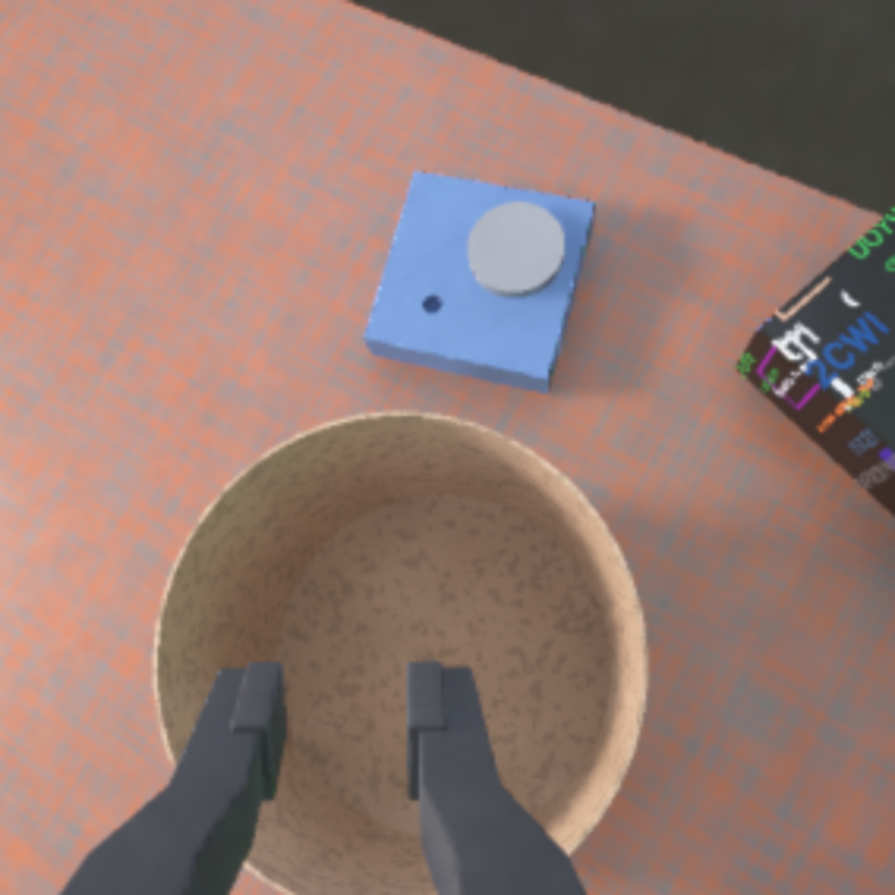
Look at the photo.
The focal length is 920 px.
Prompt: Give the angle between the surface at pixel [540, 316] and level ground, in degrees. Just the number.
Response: 0

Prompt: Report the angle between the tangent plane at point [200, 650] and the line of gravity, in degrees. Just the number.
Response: 1

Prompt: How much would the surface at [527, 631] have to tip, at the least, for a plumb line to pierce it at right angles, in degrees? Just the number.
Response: 0

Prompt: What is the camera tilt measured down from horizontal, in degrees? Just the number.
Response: 75

